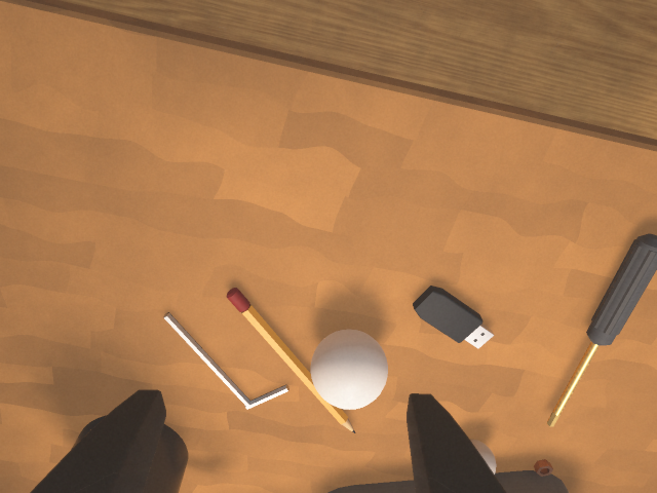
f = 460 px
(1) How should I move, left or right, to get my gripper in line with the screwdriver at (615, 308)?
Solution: right
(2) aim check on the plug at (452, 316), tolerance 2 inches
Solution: no
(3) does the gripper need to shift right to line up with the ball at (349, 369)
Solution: yes
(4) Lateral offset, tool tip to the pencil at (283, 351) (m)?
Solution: left: 0.013 meters
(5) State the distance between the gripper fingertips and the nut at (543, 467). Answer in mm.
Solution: 244 millimeters
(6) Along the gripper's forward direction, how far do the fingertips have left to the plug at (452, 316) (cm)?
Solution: 9.3 centimeters
